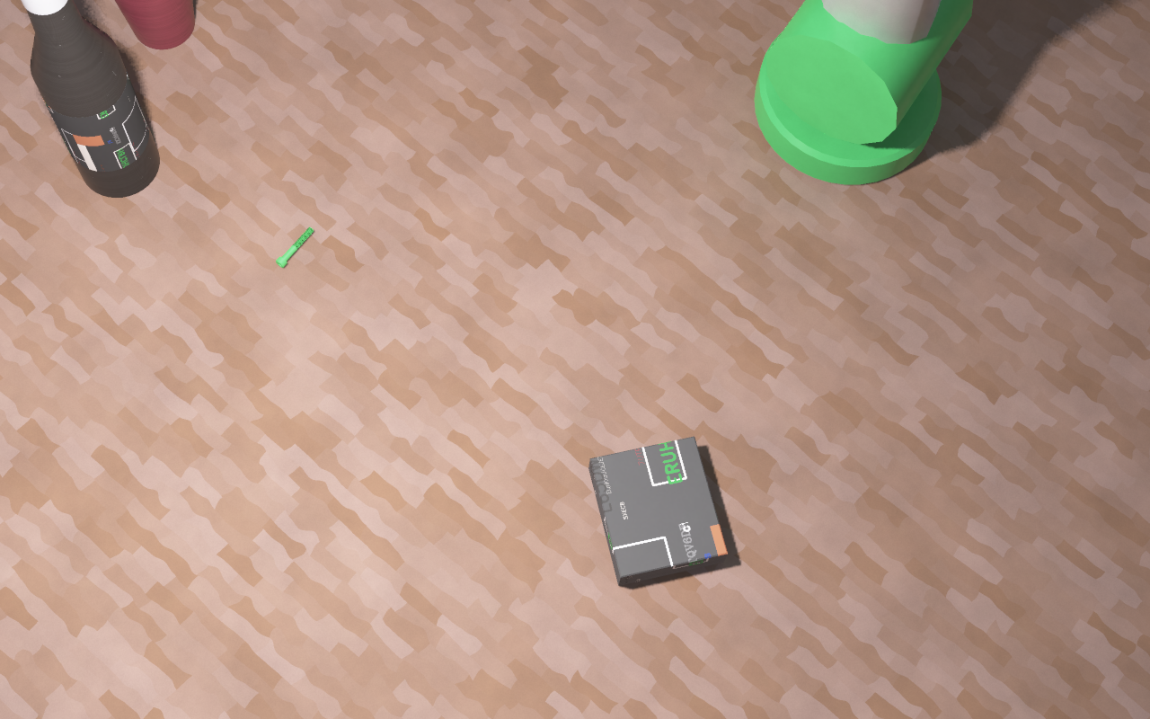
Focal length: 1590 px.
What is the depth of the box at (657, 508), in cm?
112.2
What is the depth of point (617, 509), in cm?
109.9
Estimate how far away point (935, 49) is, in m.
1.135
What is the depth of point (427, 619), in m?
1.087
